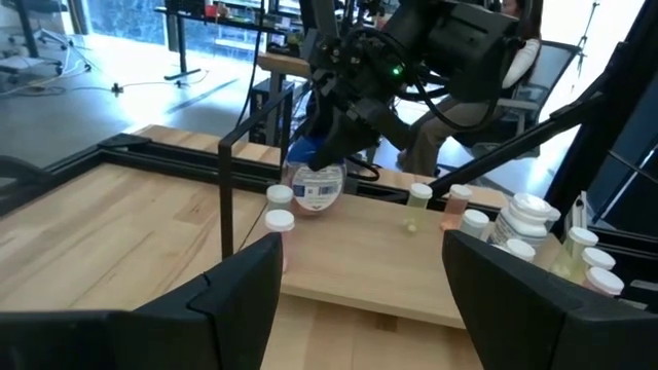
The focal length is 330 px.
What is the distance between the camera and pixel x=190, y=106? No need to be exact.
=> 322 cm
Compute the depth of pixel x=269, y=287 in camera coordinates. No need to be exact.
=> 9 cm
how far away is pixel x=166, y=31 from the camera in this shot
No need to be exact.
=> 409 cm
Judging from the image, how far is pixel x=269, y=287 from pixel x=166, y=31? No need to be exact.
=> 491 cm
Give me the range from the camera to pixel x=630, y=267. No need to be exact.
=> 50 cm
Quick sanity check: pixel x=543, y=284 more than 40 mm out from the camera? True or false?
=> true
